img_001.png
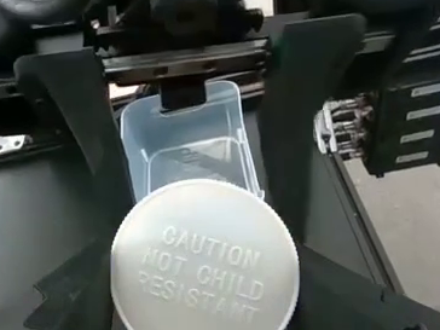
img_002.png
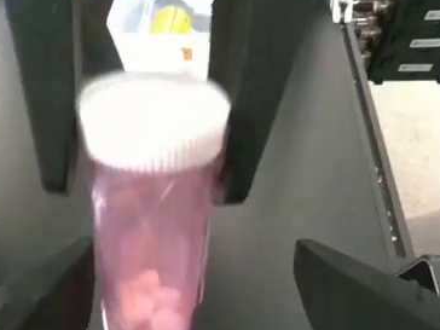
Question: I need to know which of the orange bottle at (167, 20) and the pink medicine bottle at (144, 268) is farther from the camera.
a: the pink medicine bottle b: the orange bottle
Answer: b

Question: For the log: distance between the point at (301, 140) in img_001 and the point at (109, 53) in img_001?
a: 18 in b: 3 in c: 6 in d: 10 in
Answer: b

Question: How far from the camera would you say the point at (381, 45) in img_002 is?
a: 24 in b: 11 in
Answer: a

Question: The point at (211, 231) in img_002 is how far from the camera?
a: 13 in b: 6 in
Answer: a

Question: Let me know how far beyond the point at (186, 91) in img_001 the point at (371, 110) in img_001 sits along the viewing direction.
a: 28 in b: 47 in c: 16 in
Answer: c

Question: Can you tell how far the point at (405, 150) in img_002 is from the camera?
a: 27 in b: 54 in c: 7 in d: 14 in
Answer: b

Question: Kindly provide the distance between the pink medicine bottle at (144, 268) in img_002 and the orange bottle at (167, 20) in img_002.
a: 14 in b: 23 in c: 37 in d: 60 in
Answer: a

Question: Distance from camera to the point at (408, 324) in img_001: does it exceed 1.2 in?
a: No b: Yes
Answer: b

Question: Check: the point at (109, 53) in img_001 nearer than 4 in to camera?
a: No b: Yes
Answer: a

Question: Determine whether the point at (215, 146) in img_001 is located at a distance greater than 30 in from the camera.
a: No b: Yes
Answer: a

